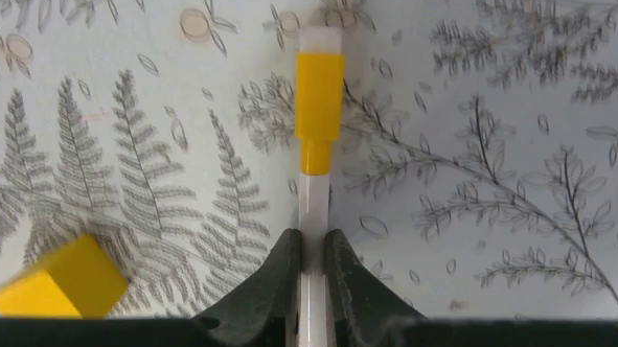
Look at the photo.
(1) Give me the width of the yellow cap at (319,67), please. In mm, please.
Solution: About 12 mm
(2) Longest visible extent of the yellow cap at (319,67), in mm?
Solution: About 35 mm
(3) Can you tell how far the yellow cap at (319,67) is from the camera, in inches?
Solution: About 4.7 in
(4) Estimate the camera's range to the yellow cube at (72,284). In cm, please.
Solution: About 14.1 cm
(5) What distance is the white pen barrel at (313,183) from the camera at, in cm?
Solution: About 13.7 cm
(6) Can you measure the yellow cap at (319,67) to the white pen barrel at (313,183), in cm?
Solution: About 3.5 cm
